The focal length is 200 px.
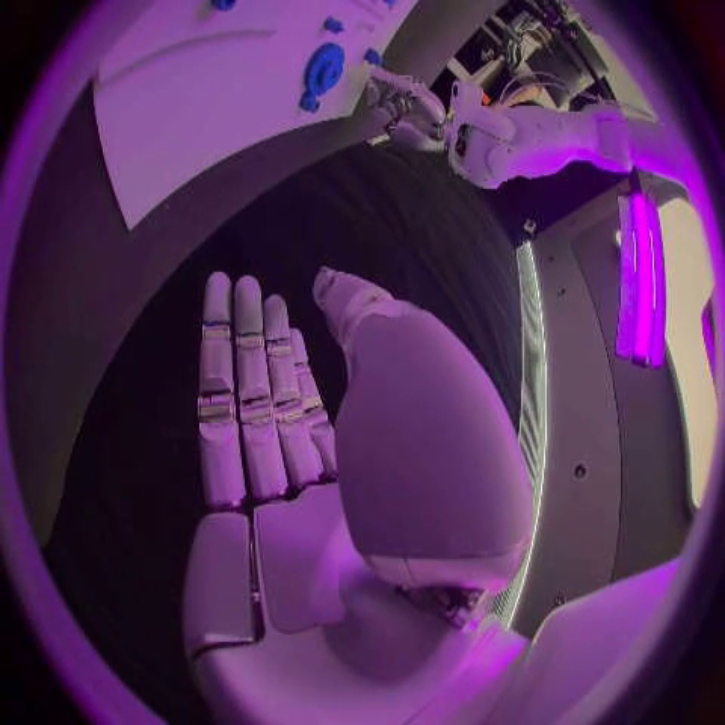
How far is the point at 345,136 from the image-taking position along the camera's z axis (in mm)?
344

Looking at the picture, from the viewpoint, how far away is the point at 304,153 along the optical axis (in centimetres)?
28.1

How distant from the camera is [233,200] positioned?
218 mm

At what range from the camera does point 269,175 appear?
9.89 inches

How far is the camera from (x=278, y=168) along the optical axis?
255mm

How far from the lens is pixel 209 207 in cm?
18.4

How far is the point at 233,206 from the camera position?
0.743 feet

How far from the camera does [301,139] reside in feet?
0.797
